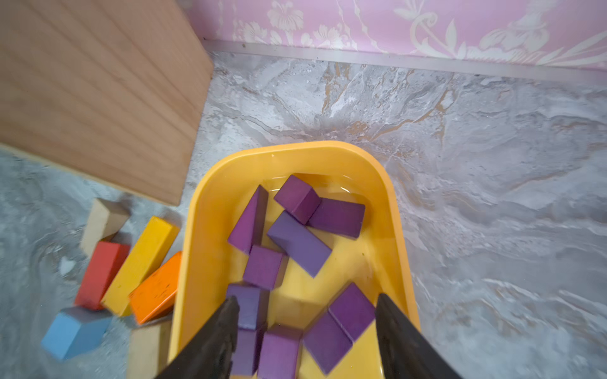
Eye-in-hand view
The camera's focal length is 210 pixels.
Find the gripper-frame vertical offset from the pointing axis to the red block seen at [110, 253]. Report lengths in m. The gripper should go 0.07m down.
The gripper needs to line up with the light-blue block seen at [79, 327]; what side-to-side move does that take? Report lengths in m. About 0.20m to the left.
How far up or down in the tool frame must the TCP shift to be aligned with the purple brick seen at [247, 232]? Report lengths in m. You'd move 0.04m down.
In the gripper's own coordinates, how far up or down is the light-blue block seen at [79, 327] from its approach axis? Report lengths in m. Move 0.11m down.
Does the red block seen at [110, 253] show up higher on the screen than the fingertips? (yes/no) Yes.
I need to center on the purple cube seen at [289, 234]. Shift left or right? Hmm, left.
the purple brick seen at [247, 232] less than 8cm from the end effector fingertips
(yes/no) no
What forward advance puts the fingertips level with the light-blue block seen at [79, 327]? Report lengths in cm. Approximately 6cm.
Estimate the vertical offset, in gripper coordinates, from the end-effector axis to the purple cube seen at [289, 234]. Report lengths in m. It's 0.04m down.
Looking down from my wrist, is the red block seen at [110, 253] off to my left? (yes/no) yes
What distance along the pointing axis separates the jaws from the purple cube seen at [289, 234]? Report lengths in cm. 10cm.
